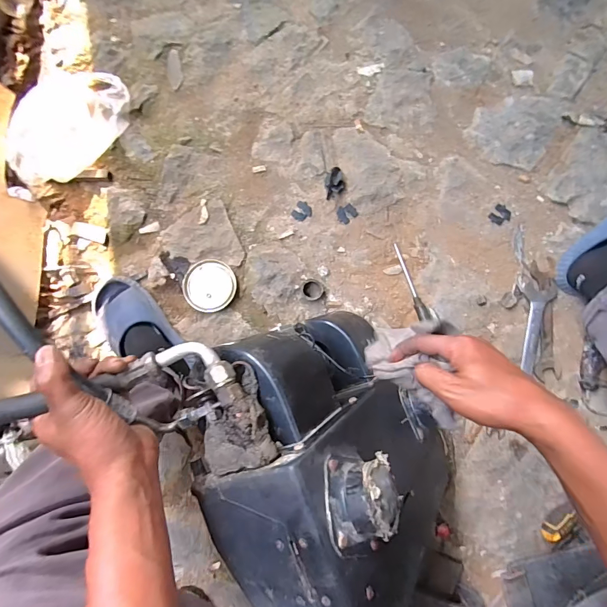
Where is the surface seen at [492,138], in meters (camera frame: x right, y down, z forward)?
(0.374, -0.326, 0.736)

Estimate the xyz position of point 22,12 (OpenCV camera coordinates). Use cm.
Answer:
(-63.9, -66.2, 84.7)

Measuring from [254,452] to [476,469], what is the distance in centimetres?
52.4

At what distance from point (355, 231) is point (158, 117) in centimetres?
49.2

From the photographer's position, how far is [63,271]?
2.597 feet

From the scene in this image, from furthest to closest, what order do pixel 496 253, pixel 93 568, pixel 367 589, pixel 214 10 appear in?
pixel 214 10 → pixel 496 253 → pixel 367 589 → pixel 93 568

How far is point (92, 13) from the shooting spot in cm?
83.0

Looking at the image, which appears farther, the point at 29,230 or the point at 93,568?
the point at 29,230

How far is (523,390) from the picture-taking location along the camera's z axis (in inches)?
11.79

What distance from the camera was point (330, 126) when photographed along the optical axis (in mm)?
778

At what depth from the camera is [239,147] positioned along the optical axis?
0.79m

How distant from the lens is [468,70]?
754mm

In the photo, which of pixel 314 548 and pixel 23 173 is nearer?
pixel 314 548

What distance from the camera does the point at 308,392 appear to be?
0.41m

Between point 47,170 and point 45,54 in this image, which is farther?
point 45,54

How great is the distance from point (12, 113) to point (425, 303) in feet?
2.97

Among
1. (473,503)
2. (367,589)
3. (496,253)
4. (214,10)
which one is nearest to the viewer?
(367,589)

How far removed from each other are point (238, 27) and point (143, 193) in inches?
16.10

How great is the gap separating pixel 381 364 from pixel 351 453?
99 mm

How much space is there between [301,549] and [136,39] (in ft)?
3.30

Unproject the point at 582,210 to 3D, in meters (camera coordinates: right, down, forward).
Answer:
(0.534, -0.179, 0.713)

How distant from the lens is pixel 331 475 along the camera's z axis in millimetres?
345

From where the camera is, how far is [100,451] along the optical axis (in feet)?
0.97
